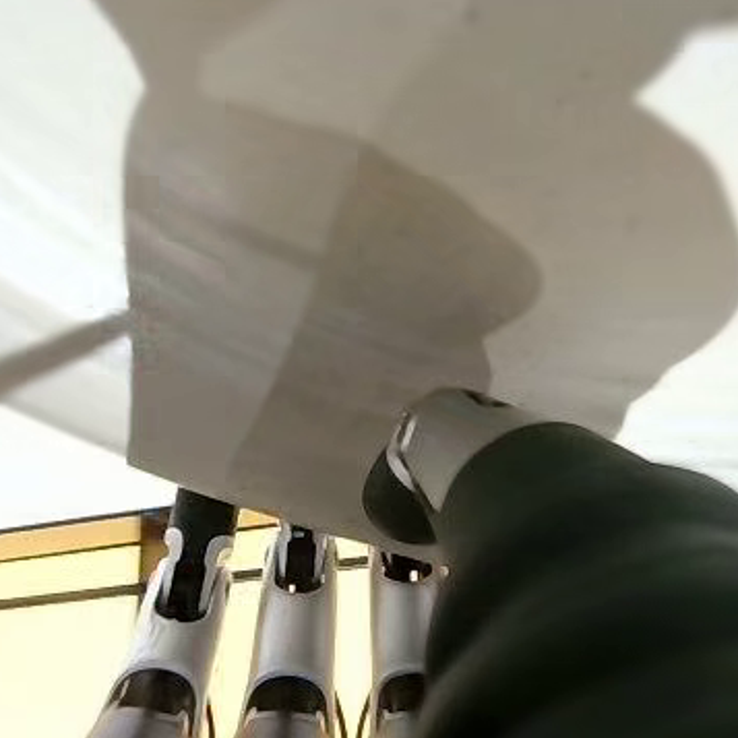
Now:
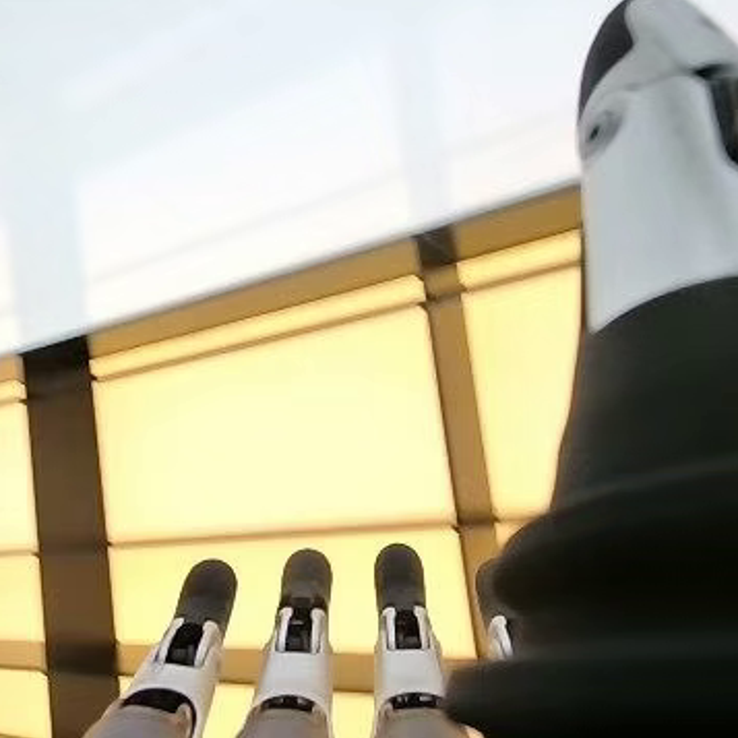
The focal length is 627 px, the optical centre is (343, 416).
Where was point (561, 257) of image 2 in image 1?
hidden
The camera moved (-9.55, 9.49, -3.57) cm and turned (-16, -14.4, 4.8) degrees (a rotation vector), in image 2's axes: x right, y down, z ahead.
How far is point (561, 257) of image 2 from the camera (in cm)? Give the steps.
In image 1: hidden, so can't triangulate
Depth by eye ≈ 56.9 cm
